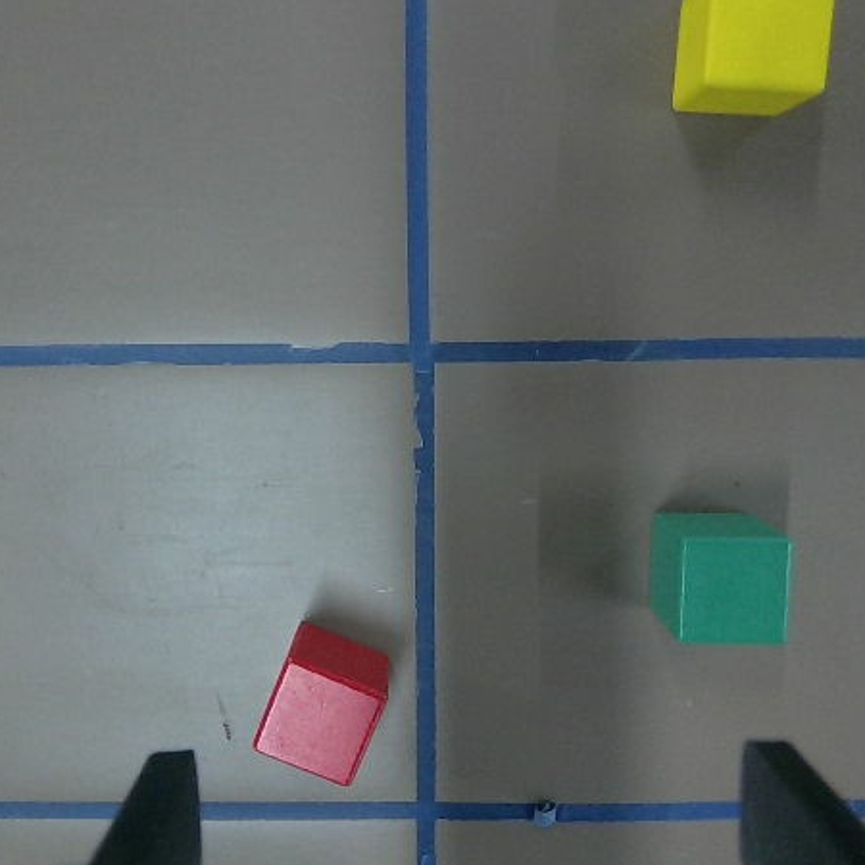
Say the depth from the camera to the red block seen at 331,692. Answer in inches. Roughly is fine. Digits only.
16
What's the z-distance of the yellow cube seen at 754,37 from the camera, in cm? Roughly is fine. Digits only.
36
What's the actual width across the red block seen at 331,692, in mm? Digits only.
49
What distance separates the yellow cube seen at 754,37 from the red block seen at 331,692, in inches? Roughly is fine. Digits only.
13
